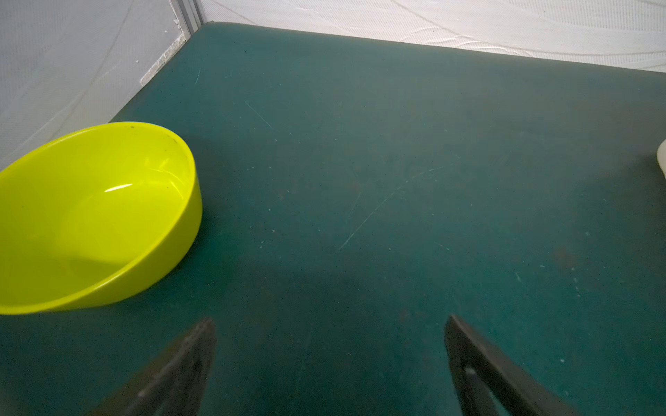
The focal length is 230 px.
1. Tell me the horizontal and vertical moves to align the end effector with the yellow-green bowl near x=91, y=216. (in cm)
17.2 cm to the left and 0.3 cm up, roughly.
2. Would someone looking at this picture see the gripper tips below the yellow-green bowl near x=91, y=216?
Yes.
